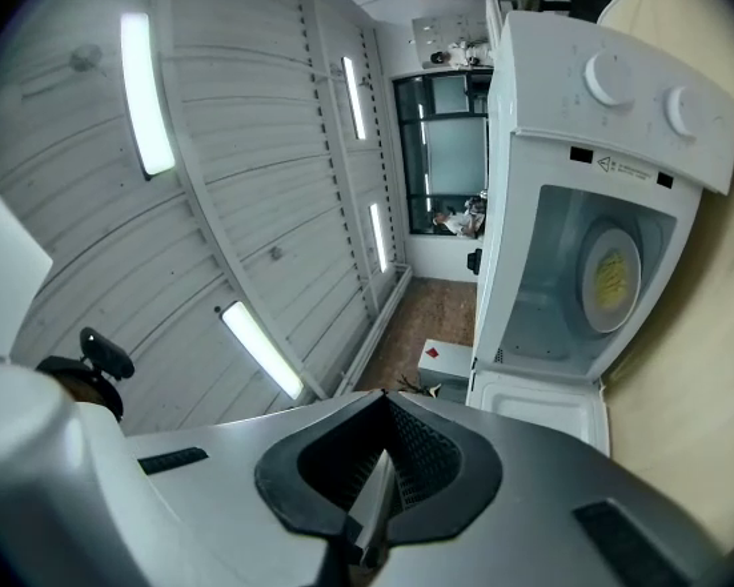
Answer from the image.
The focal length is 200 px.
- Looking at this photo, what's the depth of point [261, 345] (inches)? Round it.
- ~63 in
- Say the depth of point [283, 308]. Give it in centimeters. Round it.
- ~220 cm
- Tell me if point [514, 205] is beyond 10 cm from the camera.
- Yes
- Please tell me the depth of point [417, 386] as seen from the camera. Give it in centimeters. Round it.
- ~286 cm
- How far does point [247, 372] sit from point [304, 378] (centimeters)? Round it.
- ~71 cm
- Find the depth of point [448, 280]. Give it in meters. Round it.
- ~4.22 m
